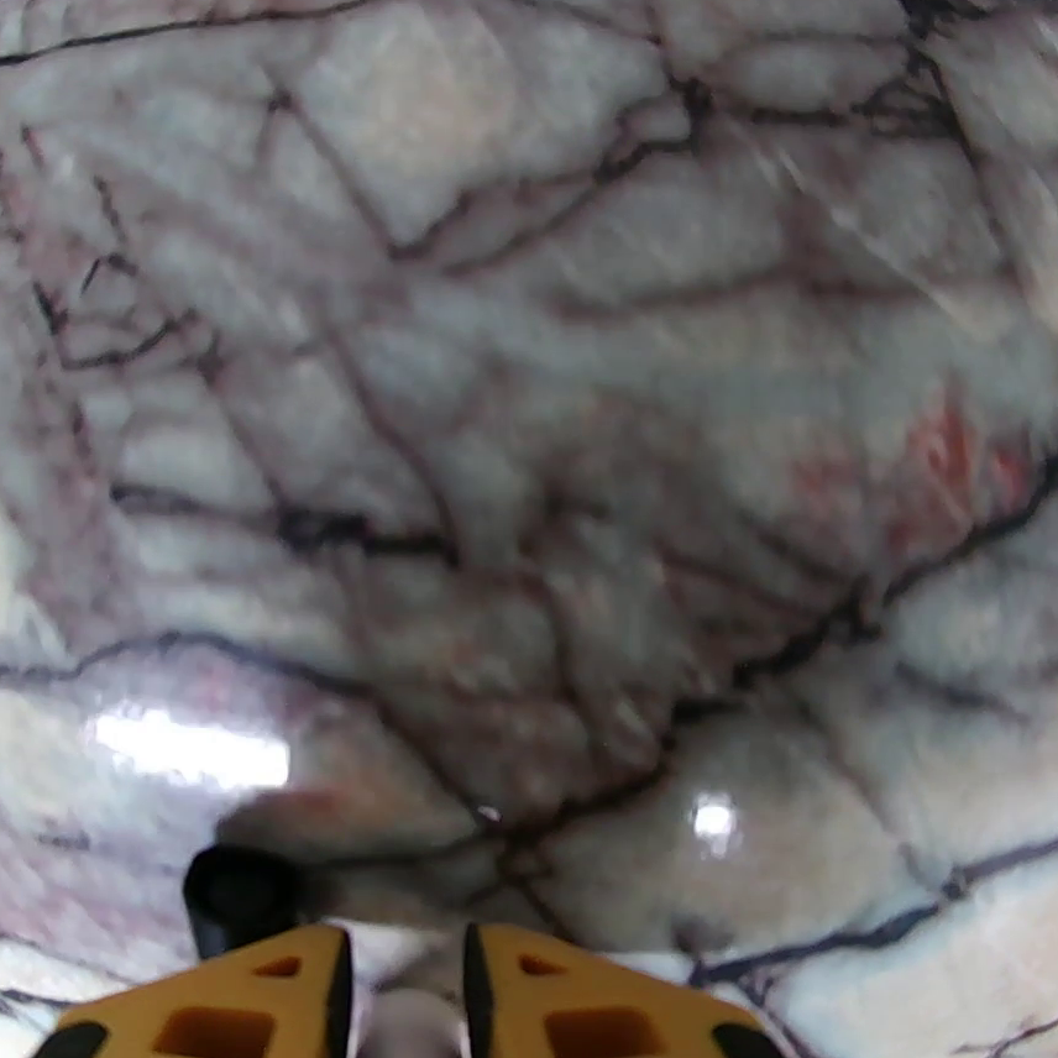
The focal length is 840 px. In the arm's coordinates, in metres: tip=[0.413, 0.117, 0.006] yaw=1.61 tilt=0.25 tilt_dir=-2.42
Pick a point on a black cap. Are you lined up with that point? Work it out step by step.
Black cap: at (242, 905)
Spot straight below the gripper: (439, 875)
Gap right in the image ~ -0.023 m
Gap up in the image ~ -0.001 m
Image right, in the arm's axes = (cos(yaw), sin(yaw)) = (cos(1.61), sin(1.61)) = (-0.039, 0.999)
Image up, in the arm's axes = (-sin(yaw), cos(yaw)) = (-0.999, -0.039)
Move = gap right * image right + gap up * image up = -0.023 * (-0.039, 0.999) + (-0.001) * (-0.999, -0.039) = (0.002, -0.023) m
Target = tip + move = (0.413, 0.117) + (0.002, -0.023) = (0.415, 0.094) m
Length of the move = sqrt(0.002**2 + (-0.023)**2) = 0.023 m
Lined up (within 0.02 m)? 0.023 >= 0.02, so no
